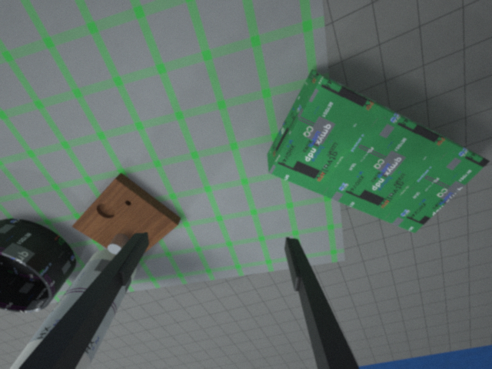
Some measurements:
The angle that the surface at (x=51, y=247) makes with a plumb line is 2 degrees.
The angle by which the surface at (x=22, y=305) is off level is 90 degrees.
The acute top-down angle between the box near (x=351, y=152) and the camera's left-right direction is 24 degrees.
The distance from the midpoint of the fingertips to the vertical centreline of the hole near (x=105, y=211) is 0.145 m.
